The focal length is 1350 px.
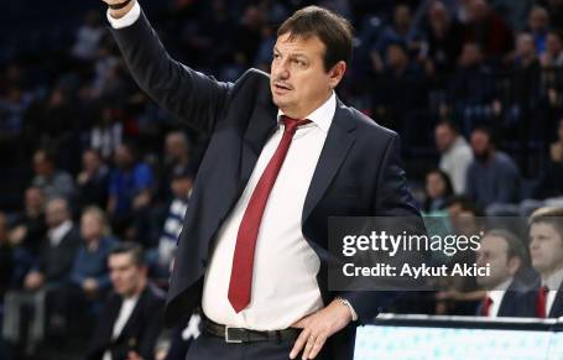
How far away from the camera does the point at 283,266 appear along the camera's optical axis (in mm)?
3693

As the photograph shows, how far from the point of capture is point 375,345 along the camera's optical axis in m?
5.55

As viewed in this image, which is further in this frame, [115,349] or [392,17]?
[392,17]

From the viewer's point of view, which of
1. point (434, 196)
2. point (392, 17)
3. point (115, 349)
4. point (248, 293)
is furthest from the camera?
point (392, 17)

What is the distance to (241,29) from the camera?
15228mm

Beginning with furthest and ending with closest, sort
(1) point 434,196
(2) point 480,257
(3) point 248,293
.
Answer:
1. (1) point 434,196
2. (2) point 480,257
3. (3) point 248,293

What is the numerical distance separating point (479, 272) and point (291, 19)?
6.79 feet

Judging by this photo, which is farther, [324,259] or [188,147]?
[188,147]

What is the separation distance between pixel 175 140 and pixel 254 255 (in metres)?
8.83

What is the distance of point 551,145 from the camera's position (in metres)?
10.5

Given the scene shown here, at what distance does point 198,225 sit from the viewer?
12.3ft

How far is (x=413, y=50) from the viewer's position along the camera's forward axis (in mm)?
12742

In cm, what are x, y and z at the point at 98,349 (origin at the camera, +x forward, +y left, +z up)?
(847, 115, -107)

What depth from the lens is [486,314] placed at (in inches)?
243

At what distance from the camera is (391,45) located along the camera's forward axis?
1238 centimetres

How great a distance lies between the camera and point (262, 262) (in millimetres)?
3694

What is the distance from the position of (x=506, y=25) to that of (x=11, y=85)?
26.0ft

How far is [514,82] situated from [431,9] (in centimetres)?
230

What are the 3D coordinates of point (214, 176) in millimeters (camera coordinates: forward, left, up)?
(3785, 188, 10)

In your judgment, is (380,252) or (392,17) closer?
(380,252)

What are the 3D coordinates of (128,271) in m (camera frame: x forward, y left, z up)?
(8.36, 0.95, -0.57)

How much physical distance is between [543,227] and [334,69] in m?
2.18

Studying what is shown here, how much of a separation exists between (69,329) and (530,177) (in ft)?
12.7
